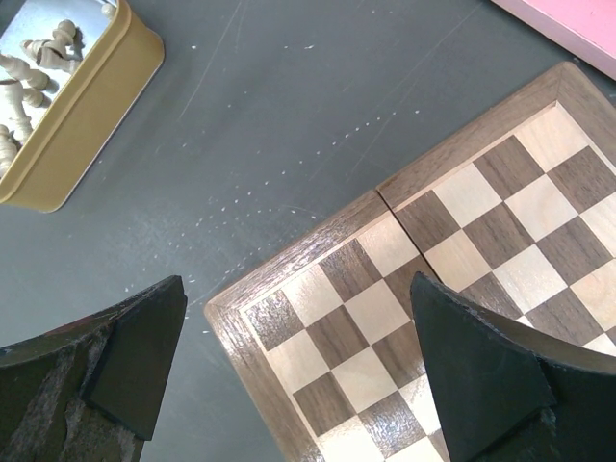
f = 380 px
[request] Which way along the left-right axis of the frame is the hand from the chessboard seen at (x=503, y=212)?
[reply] Left
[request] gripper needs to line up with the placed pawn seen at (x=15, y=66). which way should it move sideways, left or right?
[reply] Left
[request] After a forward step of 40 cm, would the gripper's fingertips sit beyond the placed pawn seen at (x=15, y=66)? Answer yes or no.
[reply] Yes
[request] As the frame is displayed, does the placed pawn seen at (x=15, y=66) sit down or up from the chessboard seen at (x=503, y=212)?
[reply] Up
